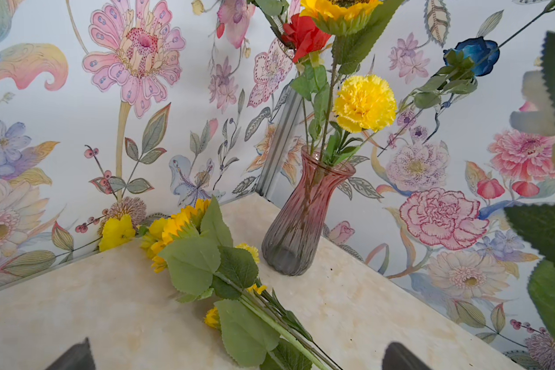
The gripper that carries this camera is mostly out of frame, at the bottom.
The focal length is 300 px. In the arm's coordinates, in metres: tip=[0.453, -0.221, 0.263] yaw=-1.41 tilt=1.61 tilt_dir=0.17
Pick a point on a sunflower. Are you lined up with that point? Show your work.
Sunflower: at (341, 2)
Going straight down, the gripper lands: below the image
Offset right in the image ≈ 0.069 m
Offset up in the image ≈ 0.301 m
Image right, in the arm's axes = (cos(yaw), sin(yaw)) = (cos(-1.41), sin(-1.41)) = (0.160, -0.987)
Image up, in the arm's axes = (-sin(yaw), cos(yaw)) = (0.987, 0.160)
Move = offset right × image right + offset up × image up = 0.069 × (0.160, -0.987) + 0.301 × (0.987, 0.160) = (0.308, -0.020) m
Goal = tip + move = (0.453, -0.221) + (0.308, -0.020) = (0.761, -0.241) m
Length of the move = √(0.308² + (-0.020)²) = 0.309 m
Lined up (within 0.02 m)? 0.309 ≥ 0.02, so no
